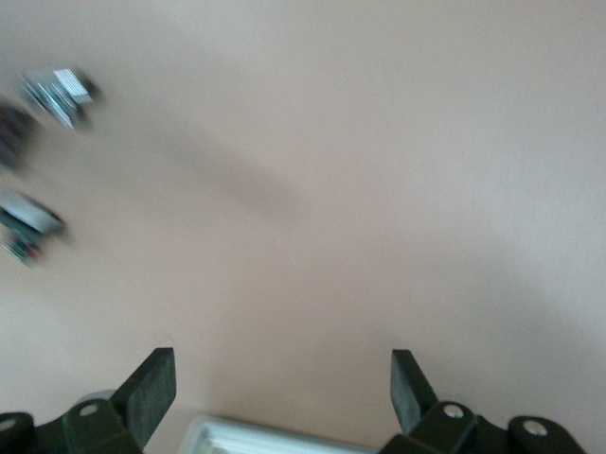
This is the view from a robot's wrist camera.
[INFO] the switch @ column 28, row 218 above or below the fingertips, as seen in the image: Above.
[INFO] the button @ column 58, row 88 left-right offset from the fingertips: 0.21 meters to the left.
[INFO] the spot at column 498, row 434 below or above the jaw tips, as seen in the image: Below.
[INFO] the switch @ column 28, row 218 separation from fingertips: 0.32 meters.
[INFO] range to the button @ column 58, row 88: 0.32 meters.
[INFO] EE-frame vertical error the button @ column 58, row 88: 0.17 meters up.
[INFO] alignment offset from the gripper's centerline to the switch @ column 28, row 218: 0.26 meters to the left / 0.06 meters up.
